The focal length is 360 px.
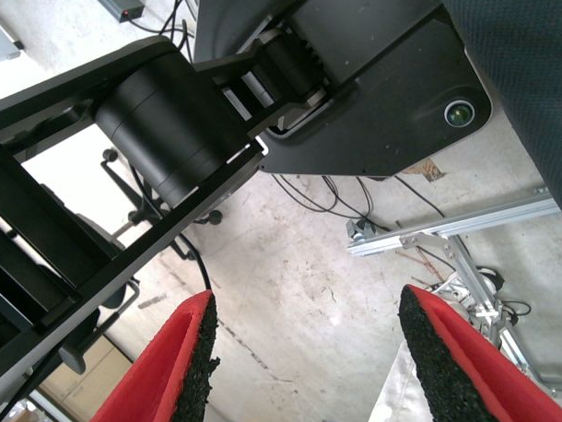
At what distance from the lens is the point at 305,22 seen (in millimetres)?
715

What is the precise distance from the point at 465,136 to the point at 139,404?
29.61 inches

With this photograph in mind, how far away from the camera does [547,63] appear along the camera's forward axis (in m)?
0.08

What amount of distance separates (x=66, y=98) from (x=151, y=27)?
114.2cm

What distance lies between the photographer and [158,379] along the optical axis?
6.7cm

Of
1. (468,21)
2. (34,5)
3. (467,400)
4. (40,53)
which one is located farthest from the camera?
(40,53)

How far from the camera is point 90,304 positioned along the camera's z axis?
0.27 m

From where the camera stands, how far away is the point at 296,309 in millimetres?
1842

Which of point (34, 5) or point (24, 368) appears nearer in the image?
point (24, 368)

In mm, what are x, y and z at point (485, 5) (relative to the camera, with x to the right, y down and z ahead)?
(47, -47, 81)

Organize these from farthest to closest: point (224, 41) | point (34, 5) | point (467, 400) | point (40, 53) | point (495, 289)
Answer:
point (40, 53)
point (34, 5)
point (495, 289)
point (224, 41)
point (467, 400)

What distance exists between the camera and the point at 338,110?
76.0 centimetres

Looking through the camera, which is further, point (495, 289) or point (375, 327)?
point (375, 327)

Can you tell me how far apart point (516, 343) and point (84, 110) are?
4.419 feet

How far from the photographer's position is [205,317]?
0.09 metres

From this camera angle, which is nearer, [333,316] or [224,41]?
[224,41]

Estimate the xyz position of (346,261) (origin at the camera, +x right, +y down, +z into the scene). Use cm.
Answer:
(26.9, 20.6, 146.0)

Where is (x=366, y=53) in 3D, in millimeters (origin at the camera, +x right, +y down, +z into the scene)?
(167, -309, 699)

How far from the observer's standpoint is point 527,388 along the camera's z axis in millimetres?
60

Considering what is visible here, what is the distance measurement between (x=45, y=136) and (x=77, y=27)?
1421 mm

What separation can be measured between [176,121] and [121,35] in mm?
1254

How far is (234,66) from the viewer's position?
573 mm

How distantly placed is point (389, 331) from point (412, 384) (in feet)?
2.31
